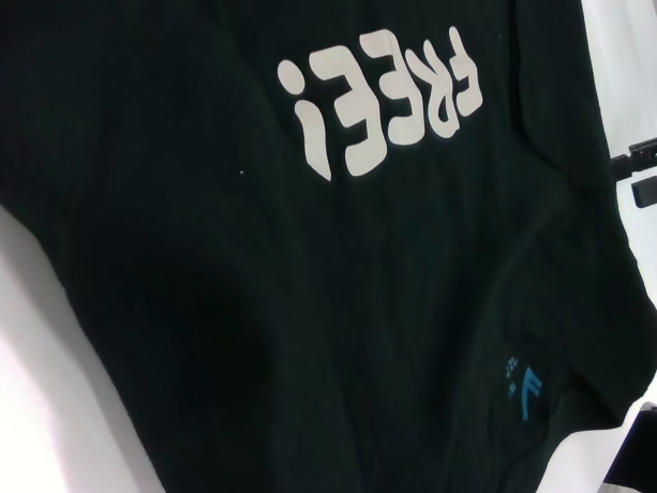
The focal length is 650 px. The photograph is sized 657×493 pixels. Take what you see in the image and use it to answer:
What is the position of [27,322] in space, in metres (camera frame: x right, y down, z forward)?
(-0.073, 0.018, 0.160)

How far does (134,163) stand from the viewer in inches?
6.51

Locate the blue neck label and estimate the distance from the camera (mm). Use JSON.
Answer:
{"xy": [524, 389], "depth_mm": 336}

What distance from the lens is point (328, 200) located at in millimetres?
248

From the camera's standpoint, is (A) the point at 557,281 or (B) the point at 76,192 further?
(A) the point at 557,281

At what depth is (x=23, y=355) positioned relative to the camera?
0.517ft

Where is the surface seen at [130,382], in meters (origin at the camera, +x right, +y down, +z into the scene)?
(-0.051, 0.035, 0.169)

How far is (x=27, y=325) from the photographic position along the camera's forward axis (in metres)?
0.160

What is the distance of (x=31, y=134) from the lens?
15.1 centimetres

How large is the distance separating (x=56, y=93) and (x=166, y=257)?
0.155 ft

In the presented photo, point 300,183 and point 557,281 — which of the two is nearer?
point 300,183

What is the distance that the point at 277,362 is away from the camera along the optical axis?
0.176 meters

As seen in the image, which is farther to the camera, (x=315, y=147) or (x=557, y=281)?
(x=557, y=281)

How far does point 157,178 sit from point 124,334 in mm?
41

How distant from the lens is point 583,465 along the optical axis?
390 millimetres

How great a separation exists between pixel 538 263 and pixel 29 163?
0.298 metres

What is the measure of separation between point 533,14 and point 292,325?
0.331 m

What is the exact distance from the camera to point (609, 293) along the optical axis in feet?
1.382
